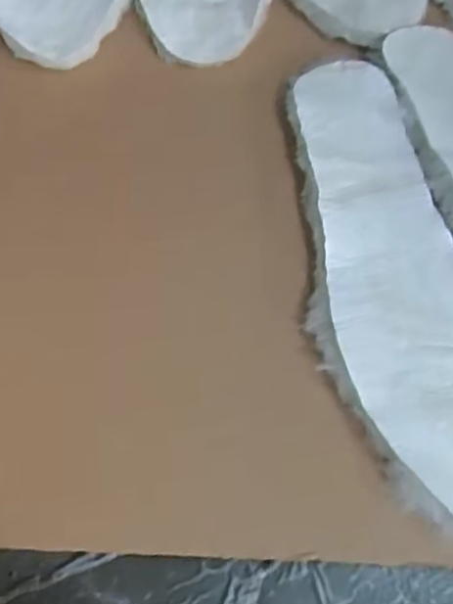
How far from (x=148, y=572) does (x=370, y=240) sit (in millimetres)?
193

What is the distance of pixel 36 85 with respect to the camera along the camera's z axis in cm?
37.7

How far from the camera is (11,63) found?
37.7 cm

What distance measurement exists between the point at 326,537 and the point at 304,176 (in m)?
0.18

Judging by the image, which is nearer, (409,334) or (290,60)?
(409,334)

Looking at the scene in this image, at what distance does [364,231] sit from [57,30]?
219 mm

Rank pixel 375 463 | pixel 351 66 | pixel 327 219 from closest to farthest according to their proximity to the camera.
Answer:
pixel 375 463 < pixel 327 219 < pixel 351 66

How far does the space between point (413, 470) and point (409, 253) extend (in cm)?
10.8

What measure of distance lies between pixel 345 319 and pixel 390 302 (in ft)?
0.09

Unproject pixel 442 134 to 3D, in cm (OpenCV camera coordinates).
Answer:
(12.2, -9.5, 35.8)

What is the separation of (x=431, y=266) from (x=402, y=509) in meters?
0.12

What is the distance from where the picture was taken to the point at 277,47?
0.39m

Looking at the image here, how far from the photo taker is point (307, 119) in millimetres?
361

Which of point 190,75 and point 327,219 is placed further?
point 190,75

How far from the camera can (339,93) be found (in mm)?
367

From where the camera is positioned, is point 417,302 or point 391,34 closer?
point 417,302

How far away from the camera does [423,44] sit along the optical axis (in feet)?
1.24

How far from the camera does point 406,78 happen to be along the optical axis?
363 millimetres

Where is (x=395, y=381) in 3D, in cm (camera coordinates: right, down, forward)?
(7.9, 3.6, 31.2)

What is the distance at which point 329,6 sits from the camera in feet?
1.27

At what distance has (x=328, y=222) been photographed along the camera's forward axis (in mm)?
340

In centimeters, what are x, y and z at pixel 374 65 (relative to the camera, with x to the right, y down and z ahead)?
(8.8, -14.1, 37.2)

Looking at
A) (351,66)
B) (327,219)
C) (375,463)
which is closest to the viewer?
(375,463)
